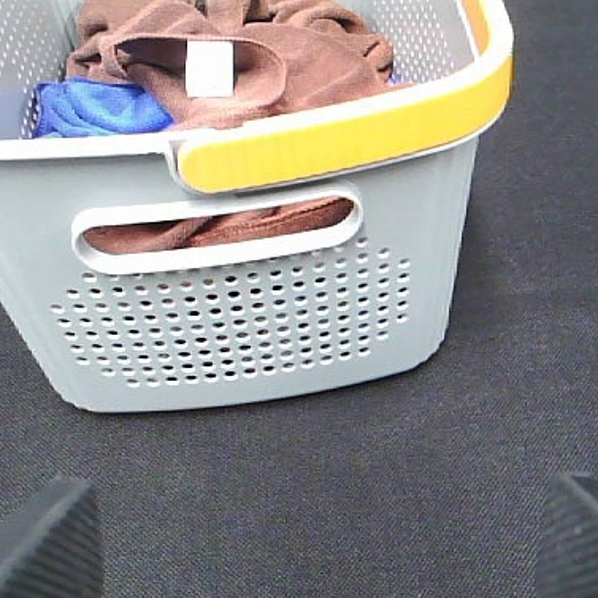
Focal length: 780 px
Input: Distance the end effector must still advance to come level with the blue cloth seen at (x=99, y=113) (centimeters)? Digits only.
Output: 41.3
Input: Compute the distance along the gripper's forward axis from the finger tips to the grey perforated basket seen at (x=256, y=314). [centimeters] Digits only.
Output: 25.2
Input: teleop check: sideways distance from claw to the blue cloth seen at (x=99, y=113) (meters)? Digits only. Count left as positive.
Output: +0.132
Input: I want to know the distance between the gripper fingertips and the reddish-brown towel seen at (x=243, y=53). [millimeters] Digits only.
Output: 394
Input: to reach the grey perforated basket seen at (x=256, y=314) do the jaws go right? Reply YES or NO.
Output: NO
